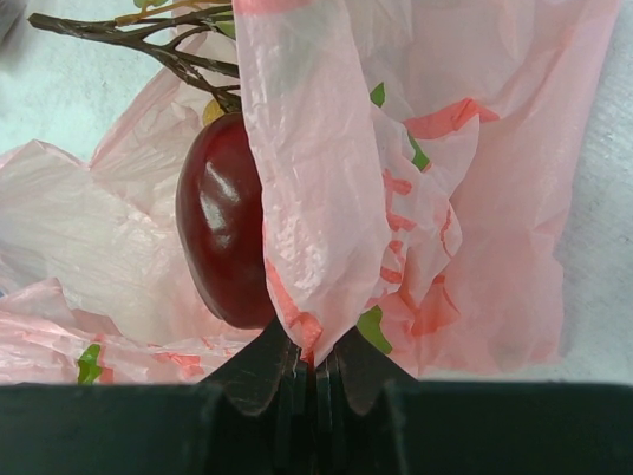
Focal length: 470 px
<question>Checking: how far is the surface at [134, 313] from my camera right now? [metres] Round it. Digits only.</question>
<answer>0.20</answer>
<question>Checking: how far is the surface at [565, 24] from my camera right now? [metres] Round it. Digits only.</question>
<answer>0.20</answer>
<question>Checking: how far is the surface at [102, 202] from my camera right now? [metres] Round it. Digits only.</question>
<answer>0.21</answer>
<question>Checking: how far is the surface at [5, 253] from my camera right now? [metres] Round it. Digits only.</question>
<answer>0.20</answer>
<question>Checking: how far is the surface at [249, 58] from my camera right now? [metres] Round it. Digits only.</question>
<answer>0.10</answer>
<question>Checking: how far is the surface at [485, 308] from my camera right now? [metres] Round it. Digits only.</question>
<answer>0.24</answer>
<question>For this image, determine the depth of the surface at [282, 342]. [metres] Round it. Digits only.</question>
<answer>0.10</answer>
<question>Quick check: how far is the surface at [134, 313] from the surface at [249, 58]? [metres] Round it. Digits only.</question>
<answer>0.14</answer>
